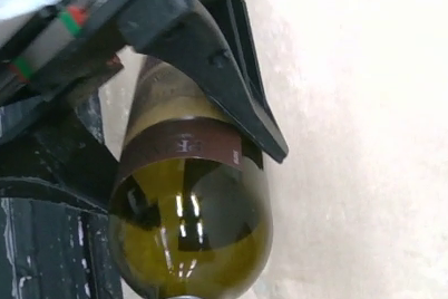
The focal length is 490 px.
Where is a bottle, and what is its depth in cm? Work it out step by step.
Pixel: (191, 215)
Endpoints: (119, 270), (261, 270)
Size in pixels = 261 − 119 = 142 px
Physical size ≈ 5.8 cm
Distance from the camera = focal length × physical size ÷ size in pixels = 490 × 5.8 ÷ 142 = 20.0 cm
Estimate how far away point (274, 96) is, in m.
0.348
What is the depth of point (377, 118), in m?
0.328
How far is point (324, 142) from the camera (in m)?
0.337
